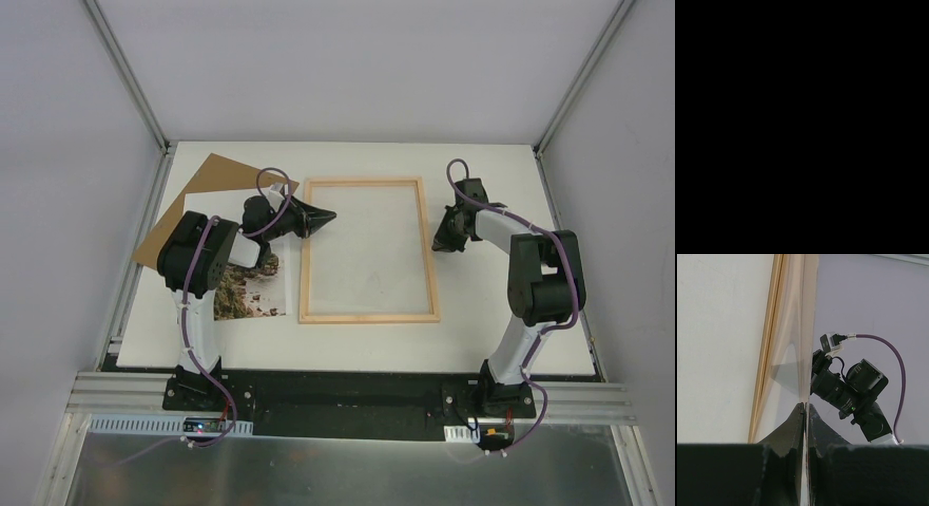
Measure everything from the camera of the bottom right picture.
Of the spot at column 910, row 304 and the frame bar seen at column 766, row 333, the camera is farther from the spot at column 910, row 304.
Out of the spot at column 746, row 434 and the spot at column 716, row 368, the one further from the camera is the spot at column 746, row 434.
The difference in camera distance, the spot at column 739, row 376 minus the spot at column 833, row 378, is -0.133 m.
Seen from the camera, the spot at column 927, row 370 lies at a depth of 0.756 m.
